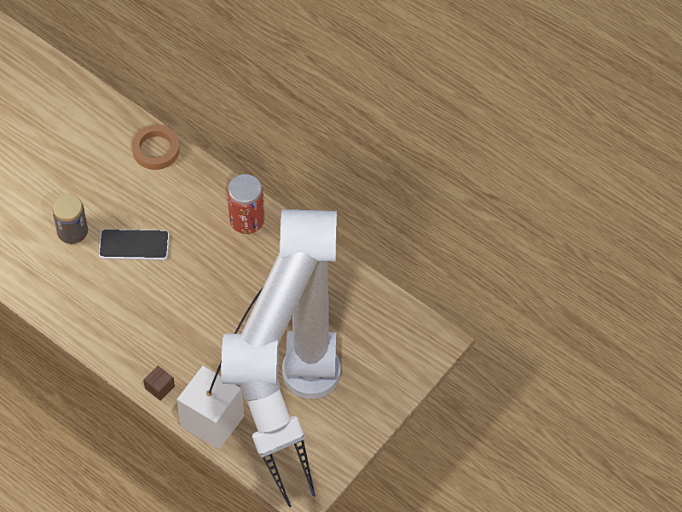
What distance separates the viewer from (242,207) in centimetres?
460.6

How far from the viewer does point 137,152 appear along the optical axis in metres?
4.79

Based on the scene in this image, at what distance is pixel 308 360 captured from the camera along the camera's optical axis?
4389 millimetres

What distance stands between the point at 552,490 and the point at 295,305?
4.810ft

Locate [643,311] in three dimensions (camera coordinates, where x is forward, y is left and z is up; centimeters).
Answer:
(545.0, -80.8, -14.9)

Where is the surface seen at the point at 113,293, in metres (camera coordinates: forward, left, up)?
(4.631, 0.516, -0.084)

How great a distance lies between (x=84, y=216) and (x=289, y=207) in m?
1.06

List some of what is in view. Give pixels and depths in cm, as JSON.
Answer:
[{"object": "cube", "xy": [158, 383], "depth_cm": 446.4}, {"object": "phone", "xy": [134, 244], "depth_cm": 468.7}]

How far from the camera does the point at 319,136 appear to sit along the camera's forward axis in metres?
5.73

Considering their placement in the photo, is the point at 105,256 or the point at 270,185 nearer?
the point at 105,256

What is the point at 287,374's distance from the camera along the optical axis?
4429 millimetres

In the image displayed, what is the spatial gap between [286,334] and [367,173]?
1175 millimetres

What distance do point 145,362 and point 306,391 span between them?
0.37 metres

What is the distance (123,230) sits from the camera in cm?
470.5

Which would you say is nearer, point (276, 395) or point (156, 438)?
point (276, 395)

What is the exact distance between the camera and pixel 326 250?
12.861ft

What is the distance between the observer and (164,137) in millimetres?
4840
